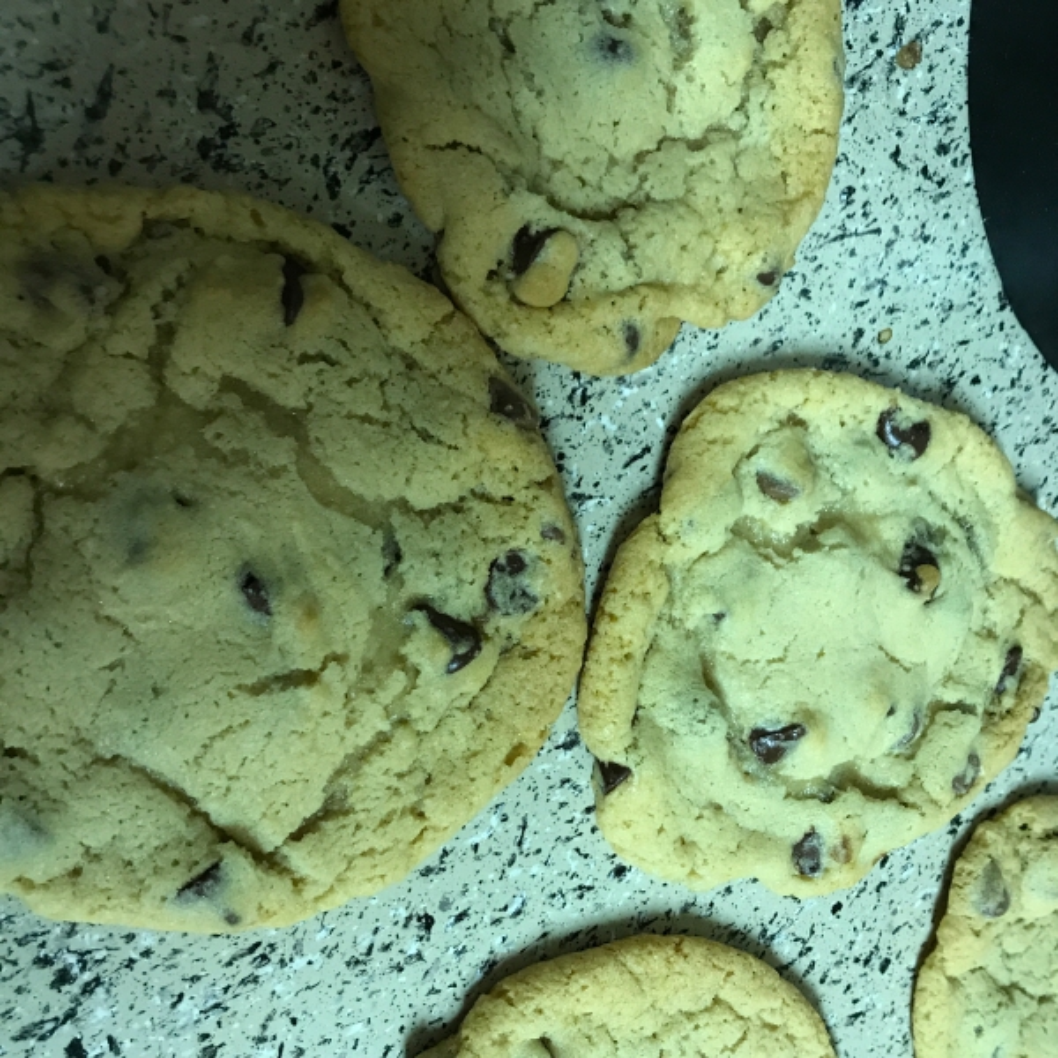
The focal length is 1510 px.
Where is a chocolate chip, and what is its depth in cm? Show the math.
Position in the image: (291, 290)
Opposite edges: (290, 325), (291, 258)
Size in pixels = √((291 − 290)² + (325 − 258)²) = 67 px
Actual size ≈ 1.1 cm
Depth = focal length × actual size ÷ size in pixels = 1510 × 1.1 ÷ 67 = 24.8 cm
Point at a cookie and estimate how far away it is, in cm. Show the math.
Position in the image: (642, 1007)
Opposite edges: (424, 1057), (808, 1004)
Size in pixels = √((808 − 424)² + (1057 − 1004)²) = 388 px
Actual size ≈ 7.2 cm
Depth = focal length × actual size ÷ size in pixels = 1510 × 7.2 ÷ 388 = 28.0 cm
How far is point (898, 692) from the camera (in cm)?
27.7
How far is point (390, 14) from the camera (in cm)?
24.1
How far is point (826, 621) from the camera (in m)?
0.271
